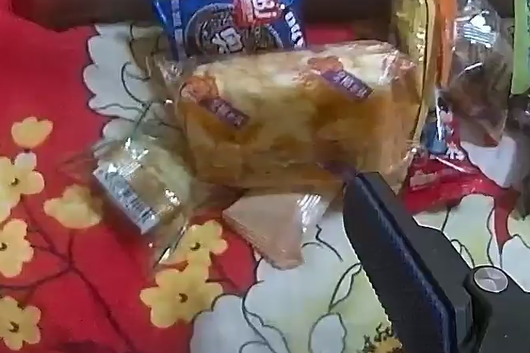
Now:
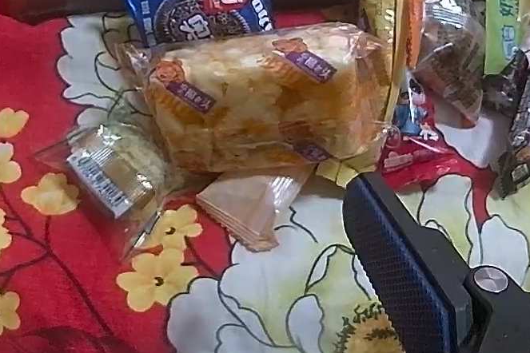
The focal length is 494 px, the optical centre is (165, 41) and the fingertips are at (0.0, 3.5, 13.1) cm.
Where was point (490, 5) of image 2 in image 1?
[518, 24]
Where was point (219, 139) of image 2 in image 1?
[250, 155]
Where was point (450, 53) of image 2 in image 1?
[479, 73]
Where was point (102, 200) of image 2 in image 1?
[128, 215]
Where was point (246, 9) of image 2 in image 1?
[279, 24]
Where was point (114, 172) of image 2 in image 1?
[142, 187]
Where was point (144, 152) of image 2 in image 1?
[172, 166]
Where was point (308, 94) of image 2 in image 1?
[343, 113]
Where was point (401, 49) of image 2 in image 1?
[432, 68]
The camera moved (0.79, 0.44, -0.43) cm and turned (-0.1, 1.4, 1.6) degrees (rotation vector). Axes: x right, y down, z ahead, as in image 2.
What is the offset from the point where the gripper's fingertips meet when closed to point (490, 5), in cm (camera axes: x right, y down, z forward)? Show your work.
Same point in image 1: (518, 24)
Lens distortion: too large to triangulate
Depth ≈ 21.2 cm
Right of the camera ≈ 16.5 cm
Down from the camera ≈ -1.9 cm
Offset = (right, down, depth) - fingertips = (16.5, -1.9, 21.2) - (0.0, 3.5, 13.1) = (16.5, -5.4, 8.1) cm
Would the fingertips close on that exact spot? no
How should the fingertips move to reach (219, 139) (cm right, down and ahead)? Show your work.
Same point in image 1: (250, 155)
Lens distortion: small
Corrected for the turn = (250, 155) rotated by (0.1, -1.4, -1.6) degrees = (241, 151)
Parallax in x = 241 - 219 = 22 px
Pixels from centre = 241 - 165 = 76 px
Depth = (focal length * move right - pixels from centre * move ahead) / parallax = (494 * 0.79 - 76 * (-0.43)) / 22 = (390.26 - (-32.68)) / 22 = 422.94 / 22 = 19.2 cm
Right of the camera = (x - centre x) * depth / focal length = (219 - 165) * 19.2 / 494 = 2.1 cm
Down from the camera = (y - centre y) * depth / focal length = (139 - 41) * 19.2 / 494 = 3.8 cm
Offset = (right, down, depth) - fingertips = (2.1, 3.8, 19.2) - (0.0, 3.5, 13.1) = (2.1, 0.3, 6.1) cm
Would the fingertips close on that exact spot? no
